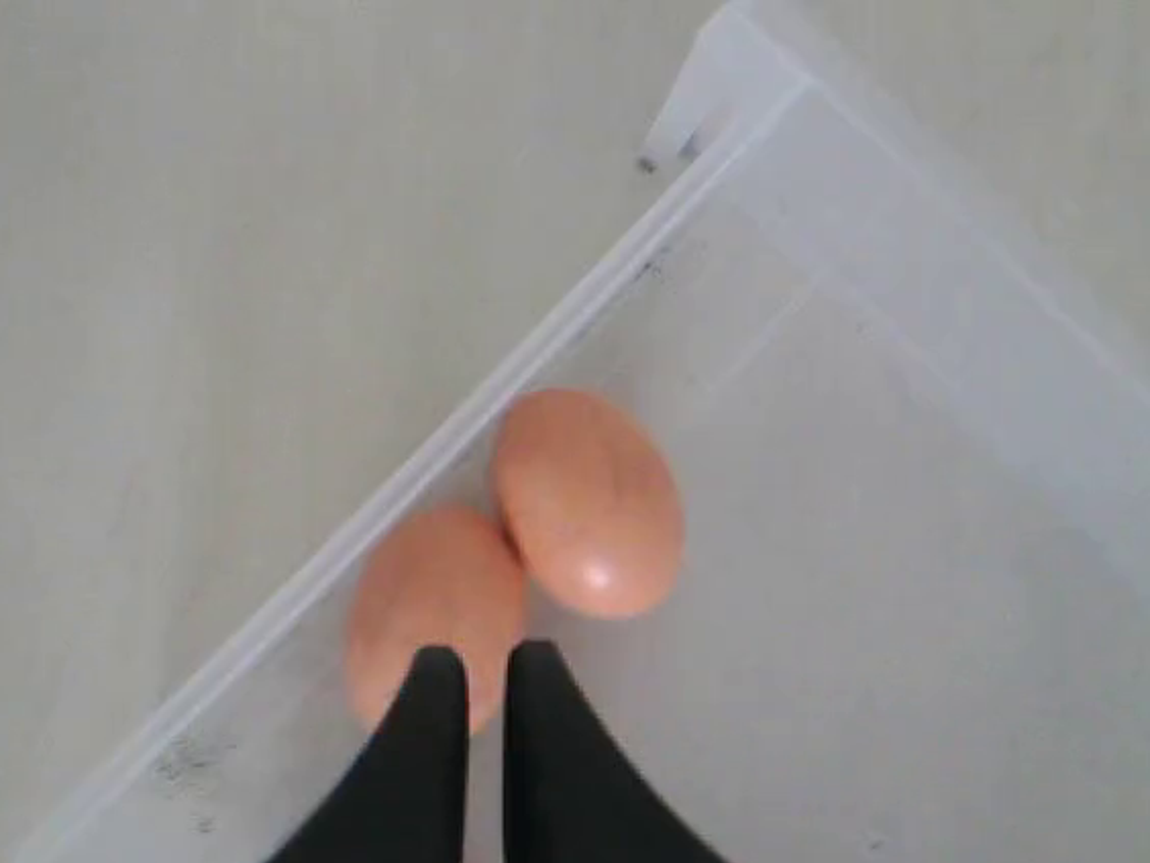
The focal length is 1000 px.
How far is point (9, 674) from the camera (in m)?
0.265
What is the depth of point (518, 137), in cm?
28.5
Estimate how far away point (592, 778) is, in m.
0.087
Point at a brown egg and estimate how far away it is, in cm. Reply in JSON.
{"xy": [586, 490], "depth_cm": 23.3}
